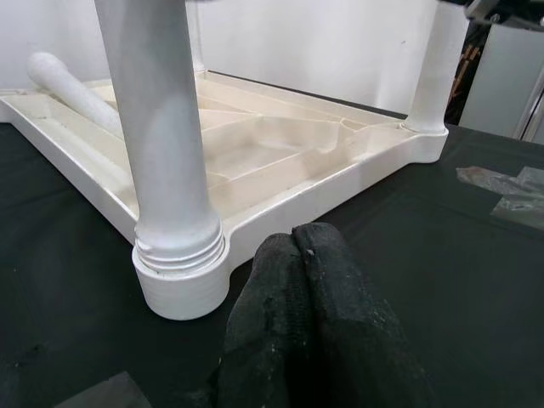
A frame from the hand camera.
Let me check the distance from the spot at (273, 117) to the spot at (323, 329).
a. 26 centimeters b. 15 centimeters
a
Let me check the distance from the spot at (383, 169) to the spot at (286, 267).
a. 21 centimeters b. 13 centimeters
a
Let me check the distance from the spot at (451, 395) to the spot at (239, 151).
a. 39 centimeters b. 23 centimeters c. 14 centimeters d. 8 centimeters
b
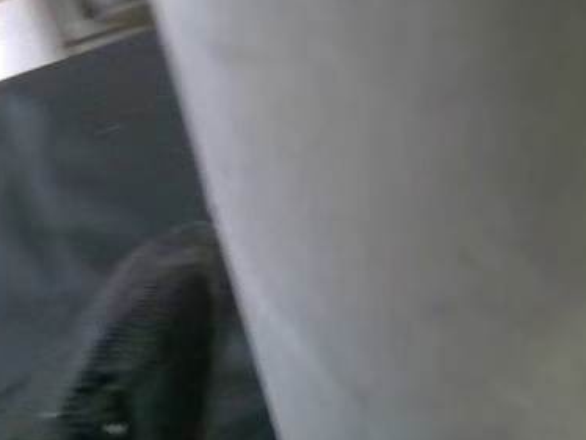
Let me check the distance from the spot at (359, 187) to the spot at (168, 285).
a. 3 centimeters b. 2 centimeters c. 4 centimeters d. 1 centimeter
c
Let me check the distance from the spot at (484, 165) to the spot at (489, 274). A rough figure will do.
1 centimeter
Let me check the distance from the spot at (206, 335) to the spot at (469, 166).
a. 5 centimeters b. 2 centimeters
a
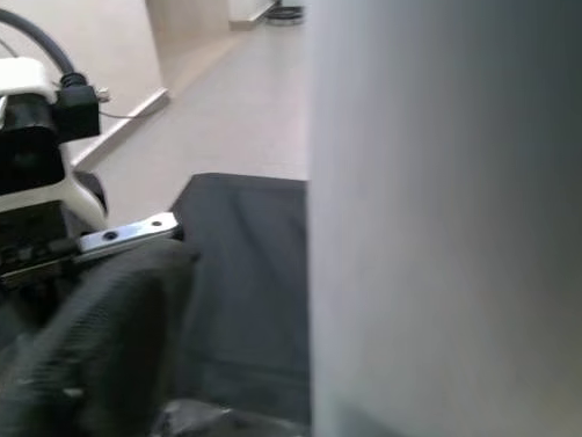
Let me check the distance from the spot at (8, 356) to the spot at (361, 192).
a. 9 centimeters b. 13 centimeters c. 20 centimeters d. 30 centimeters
b
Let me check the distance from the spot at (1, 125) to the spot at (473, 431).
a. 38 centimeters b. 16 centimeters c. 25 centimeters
b
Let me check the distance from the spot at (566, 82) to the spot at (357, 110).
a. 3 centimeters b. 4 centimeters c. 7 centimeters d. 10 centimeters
b
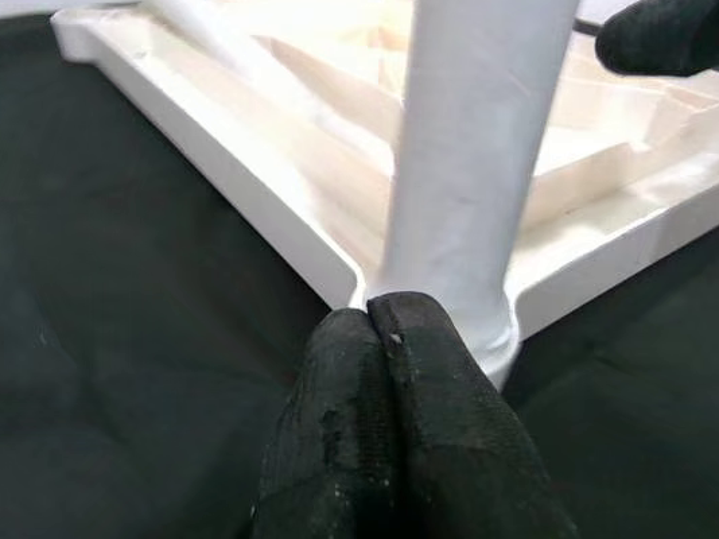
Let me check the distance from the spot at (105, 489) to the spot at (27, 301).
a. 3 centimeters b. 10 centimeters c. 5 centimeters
b
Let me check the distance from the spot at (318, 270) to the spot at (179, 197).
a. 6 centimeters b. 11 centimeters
b
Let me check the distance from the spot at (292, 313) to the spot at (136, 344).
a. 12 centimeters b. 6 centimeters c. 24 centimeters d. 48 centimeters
b
